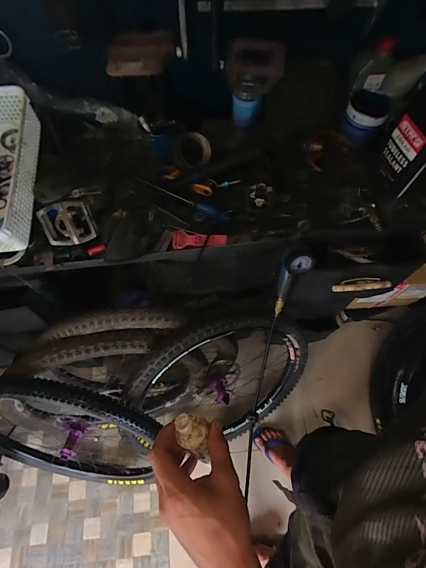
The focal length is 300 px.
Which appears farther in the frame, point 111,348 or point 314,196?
point 111,348

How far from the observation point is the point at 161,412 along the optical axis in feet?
4.081

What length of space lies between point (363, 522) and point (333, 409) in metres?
1.119

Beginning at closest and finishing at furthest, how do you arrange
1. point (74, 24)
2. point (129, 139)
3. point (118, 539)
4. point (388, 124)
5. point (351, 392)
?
point (74, 24) → point (388, 124) → point (129, 139) → point (118, 539) → point (351, 392)

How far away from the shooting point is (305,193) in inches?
27.50

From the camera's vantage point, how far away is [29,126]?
616 mm

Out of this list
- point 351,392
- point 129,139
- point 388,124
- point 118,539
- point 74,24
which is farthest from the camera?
point 351,392

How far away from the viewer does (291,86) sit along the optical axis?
2.099ft

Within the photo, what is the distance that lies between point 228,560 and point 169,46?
0.617m

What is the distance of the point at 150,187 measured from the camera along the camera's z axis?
2.248 ft

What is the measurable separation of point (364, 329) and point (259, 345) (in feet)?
1.659

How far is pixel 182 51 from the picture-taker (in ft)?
1.409

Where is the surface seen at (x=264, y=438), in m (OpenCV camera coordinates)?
(0.211, 0.633, 1.220)

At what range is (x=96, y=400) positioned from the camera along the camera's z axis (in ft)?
2.483

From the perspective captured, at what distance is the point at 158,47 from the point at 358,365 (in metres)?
1.389

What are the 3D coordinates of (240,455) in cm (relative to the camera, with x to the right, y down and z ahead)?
(11.6, 71.2, 124.0)

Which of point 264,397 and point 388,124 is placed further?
point 264,397

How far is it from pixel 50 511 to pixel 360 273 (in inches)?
56.45

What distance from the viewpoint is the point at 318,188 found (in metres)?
0.698

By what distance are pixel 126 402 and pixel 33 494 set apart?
2.584 feet

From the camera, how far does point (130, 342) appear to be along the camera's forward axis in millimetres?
825

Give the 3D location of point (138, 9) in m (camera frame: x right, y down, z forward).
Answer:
(-0.141, -0.520, 0.565)

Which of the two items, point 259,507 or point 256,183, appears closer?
point 256,183
